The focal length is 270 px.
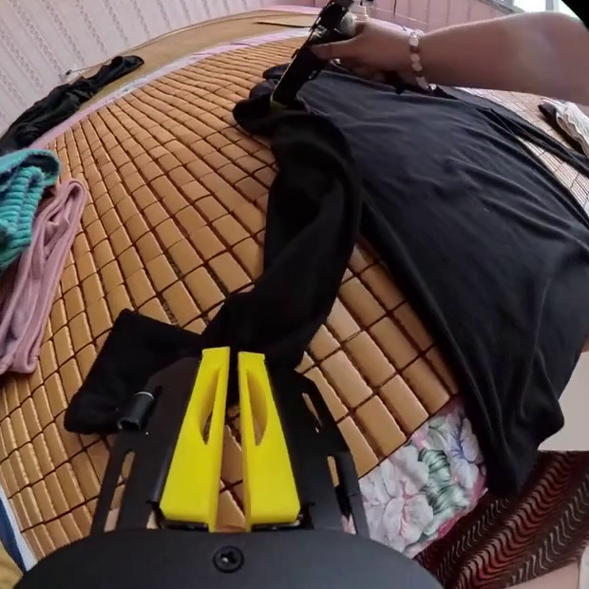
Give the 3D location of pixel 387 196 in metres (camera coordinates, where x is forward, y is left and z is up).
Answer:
(0.288, -0.104, 0.110)

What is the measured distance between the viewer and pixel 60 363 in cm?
20.3

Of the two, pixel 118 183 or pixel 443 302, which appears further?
pixel 118 183

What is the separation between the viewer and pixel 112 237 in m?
0.28

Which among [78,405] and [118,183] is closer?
[78,405]

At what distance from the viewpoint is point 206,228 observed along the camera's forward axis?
27.5 centimetres

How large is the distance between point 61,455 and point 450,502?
37.2 cm

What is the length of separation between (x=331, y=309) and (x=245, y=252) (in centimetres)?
9.8

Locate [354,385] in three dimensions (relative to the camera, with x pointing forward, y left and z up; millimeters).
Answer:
(204, -50, -70)

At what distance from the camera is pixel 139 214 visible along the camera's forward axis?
295 millimetres

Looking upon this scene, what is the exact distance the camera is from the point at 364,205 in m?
0.28

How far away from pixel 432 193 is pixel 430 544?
363 millimetres

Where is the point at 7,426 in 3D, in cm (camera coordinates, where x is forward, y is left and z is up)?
(16.2, 33.5, -13.8)

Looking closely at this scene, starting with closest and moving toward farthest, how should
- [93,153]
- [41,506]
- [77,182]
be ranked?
[41,506], [77,182], [93,153]

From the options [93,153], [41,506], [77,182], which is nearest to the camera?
[41,506]

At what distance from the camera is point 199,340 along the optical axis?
0.21 m

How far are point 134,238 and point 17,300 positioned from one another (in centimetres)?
16.0

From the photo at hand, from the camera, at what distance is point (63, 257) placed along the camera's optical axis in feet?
0.86

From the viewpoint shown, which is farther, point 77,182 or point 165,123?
point 165,123

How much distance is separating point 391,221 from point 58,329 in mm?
382

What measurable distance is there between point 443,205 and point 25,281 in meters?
0.49

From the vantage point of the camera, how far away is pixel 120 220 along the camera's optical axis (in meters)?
0.29

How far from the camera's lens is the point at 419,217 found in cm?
27.6
